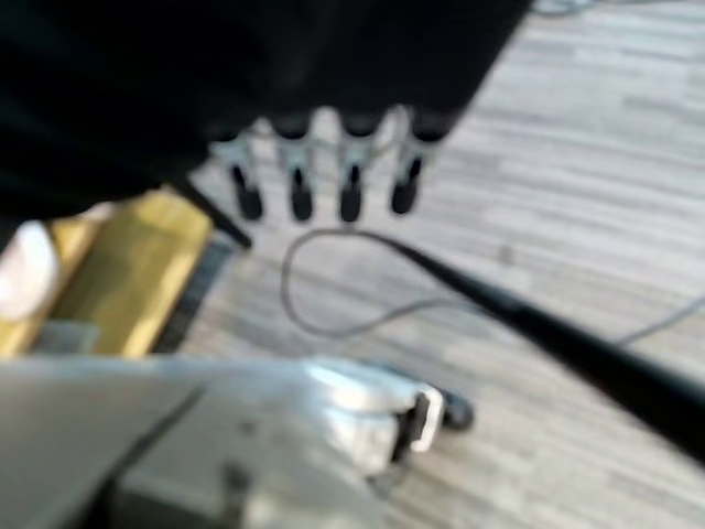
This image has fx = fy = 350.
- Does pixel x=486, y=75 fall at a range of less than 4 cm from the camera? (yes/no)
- No.
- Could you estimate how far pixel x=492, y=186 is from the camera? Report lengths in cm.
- I'd estimate 69.2 cm.
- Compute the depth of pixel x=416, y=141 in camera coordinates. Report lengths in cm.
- I'd say 10.4 cm.
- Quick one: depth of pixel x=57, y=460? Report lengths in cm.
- Roughly 9.7 cm from the viewpoint.
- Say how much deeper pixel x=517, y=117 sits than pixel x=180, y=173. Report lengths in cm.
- Pixel x=517, y=117 is 63.0 cm farther back.
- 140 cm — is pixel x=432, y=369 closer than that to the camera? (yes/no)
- Yes.
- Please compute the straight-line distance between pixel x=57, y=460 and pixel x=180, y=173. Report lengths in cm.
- That's roughly 8.7 cm.
